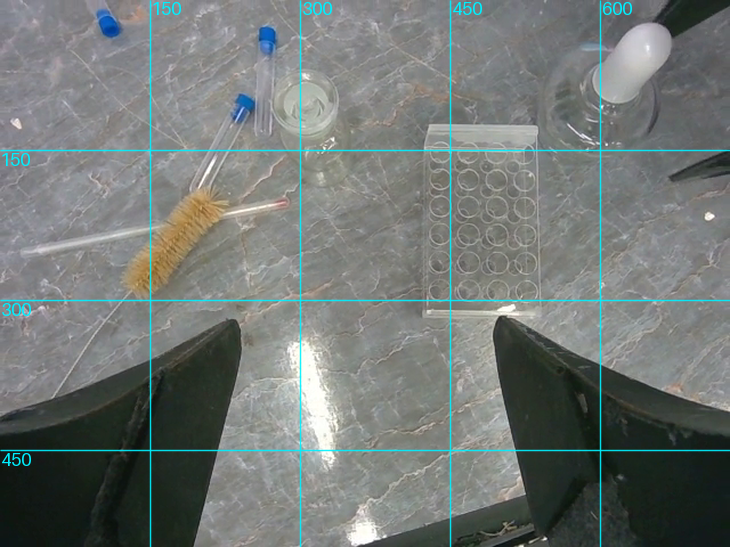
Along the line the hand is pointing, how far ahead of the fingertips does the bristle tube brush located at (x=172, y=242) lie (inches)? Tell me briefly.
5.4 in or so.
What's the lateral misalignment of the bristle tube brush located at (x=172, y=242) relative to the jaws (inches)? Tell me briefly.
5.4 in left to line up with the bristle tube brush located at (x=172, y=242).
